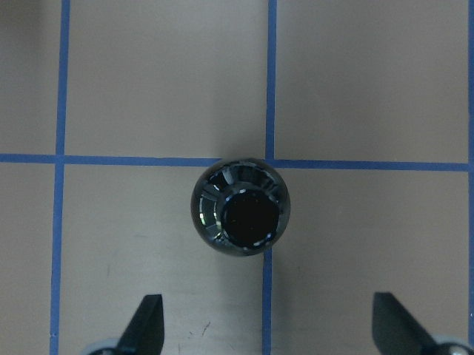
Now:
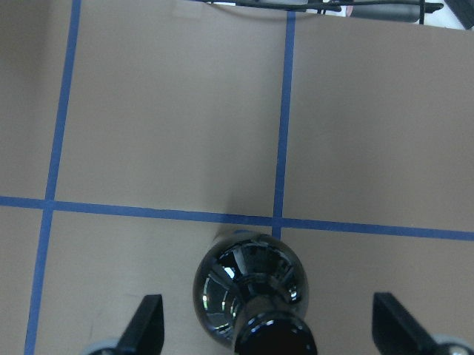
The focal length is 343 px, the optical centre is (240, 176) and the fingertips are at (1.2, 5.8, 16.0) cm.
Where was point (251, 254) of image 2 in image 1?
[239, 171]
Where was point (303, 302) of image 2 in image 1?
[284, 215]
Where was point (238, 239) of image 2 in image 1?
[227, 162]
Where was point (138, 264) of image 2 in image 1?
[146, 208]
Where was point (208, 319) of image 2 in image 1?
[208, 232]
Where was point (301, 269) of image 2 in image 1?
[286, 191]
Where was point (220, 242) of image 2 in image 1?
[210, 167]
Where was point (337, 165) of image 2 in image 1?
[324, 107]
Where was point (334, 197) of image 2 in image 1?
[322, 137]
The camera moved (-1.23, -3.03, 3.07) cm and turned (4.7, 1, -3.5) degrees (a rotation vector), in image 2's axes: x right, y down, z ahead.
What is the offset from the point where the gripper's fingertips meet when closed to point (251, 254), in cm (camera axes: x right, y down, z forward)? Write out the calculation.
In image 1: (239, 171)
Lens distortion: small
Corrected for the turn = (239, 171) rotated by (-4.7, -1, 3.5) degrees = (232, 199)
Parallax in y = 199 − 254 = -55 px
Pixels from centre = 199 − 176 = 23 px
Depth = (focal length × move down − pixels from centre × move ahead) ÷ parallax = (343 × (-3.03) − 23 × 3.07) ÷ (-55) = (-1039.29 − 70.61) ÷ (-55) = -1109.9 ÷ (-55) = 20.2 cm
Right of the camera = (x − centre x) × depth ÷ focal length = (251 − 240) × 20.2 ÷ 343 = 0.6 cm
Down from the camera = (y − centre y) × depth ÷ focal length = (254 − 176) × 20.2 ÷ 343 = 4.6 cm
From the fingertips = (right, down, depth) − fingertips = (0.6, 4.6, 20.2) − (1.2, 5.8, 16.0) = (-0.6, -1.2, 4.2) cm
Between the fingers? no
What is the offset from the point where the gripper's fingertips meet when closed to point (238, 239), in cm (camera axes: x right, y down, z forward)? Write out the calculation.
In image 1: (227, 162)
Lens distortion: small
Corrected for the turn = (227, 162) rotated by (-4.7, -1, 3.5) degrees = (221, 189)
Parallax in y = 189 − 239 = -50 px
Pixels from centre = 189 − 176 = 13 px
Depth = (focal length × move down − pixels from centre × move ahead) ÷ parallax = (343 × (-3.03) − 13 × 3.07) ÷ (-50) = (-1039.29 − 39.91) ÷ (-50) = -1079.2 ÷ (-50) = 21.6 cm
Right of the camera = (x − centre x) × depth ÷ focal length = (238 − 240) × 21.6 ÷ 343 = -0.1 cm
Down from the camera = (y − centre y) × depth ÷ focal length = (239 − 176) × 21.6 ÷ 343 = 4.0 cm
From the fingertips = (right, down, depth) − fingertips = (-0.1, 4.0, 21.6) − (1.2, 5.8, 16.0) = (-1.3, -1.8, 5.6) cm
Between the fingers? no
